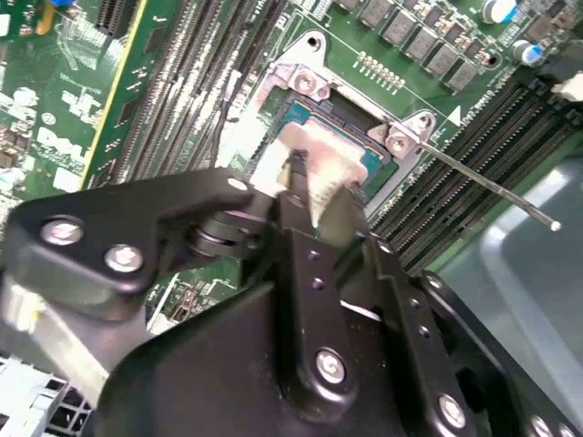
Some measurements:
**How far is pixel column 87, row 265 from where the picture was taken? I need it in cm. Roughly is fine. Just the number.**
6

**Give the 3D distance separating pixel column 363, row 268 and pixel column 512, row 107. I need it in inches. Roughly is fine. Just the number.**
4

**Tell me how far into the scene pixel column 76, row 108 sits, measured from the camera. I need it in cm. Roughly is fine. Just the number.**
16

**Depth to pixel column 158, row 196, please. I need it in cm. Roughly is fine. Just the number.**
9

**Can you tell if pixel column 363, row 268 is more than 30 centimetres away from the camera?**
no

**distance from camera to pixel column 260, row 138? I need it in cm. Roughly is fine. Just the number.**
16

